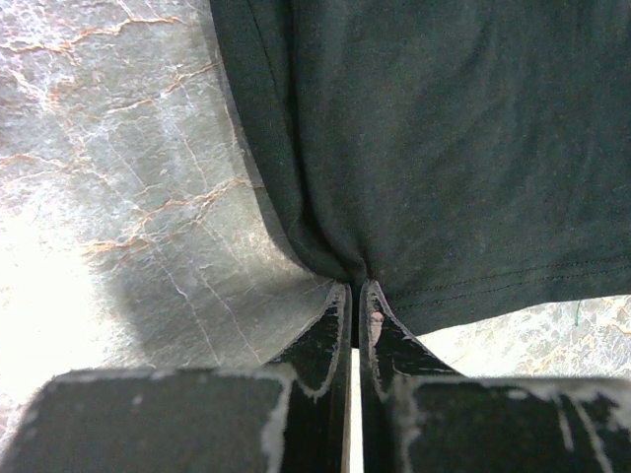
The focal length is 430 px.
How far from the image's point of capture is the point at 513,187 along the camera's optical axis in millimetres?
172

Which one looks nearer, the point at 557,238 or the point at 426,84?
the point at 426,84

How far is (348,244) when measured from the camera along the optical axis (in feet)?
0.49

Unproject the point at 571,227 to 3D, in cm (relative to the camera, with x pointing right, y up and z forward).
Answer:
(11.9, 0.4, 18.6)

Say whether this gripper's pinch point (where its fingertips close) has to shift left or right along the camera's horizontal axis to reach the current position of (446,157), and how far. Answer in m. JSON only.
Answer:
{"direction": "right", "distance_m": 0.036}

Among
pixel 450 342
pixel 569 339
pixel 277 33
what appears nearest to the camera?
pixel 277 33

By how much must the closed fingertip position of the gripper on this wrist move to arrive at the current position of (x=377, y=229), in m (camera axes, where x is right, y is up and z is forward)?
(0.008, 0.022, 0.004)

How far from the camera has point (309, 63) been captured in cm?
14.0

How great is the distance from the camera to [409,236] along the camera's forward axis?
0.16 metres

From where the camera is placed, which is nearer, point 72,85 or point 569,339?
point 72,85

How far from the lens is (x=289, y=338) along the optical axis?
5.77 inches

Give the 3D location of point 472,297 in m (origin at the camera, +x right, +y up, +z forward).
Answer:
(0.064, -0.025, 0.168)

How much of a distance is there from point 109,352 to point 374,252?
0.09 meters

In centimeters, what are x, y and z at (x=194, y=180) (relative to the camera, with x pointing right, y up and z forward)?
(-3.6, 1.7, 13.3)

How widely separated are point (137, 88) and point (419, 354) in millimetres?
105

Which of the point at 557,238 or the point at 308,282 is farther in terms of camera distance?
the point at 557,238

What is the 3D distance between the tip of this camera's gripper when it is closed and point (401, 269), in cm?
2.1

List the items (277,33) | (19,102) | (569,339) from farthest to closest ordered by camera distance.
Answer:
(569,339) → (277,33) → (19,102)

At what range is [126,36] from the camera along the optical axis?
0.12 m

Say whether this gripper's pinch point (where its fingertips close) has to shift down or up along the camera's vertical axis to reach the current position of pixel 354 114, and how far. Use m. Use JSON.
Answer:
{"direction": "up", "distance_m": 0.061}

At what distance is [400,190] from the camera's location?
15.5 cm

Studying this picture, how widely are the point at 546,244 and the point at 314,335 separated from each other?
0.14 meters

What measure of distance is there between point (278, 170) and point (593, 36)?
167 millimetres

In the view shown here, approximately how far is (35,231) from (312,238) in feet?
0.25

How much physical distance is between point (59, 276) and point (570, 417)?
0.13 meters

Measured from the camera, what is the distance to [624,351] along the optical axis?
21.9 centimetres

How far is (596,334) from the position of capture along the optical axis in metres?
0.21
